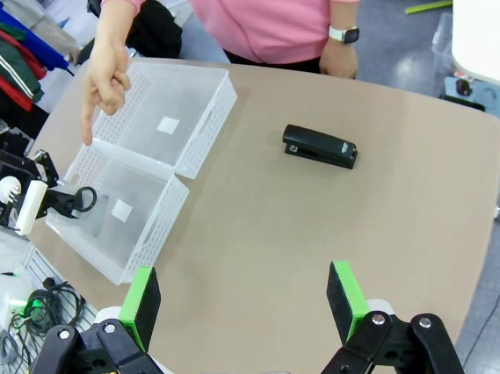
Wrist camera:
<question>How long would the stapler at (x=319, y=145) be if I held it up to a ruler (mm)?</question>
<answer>117</answer>
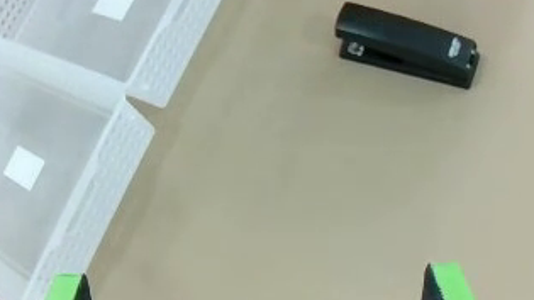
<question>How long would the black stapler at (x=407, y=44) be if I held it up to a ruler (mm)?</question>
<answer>118</answer>
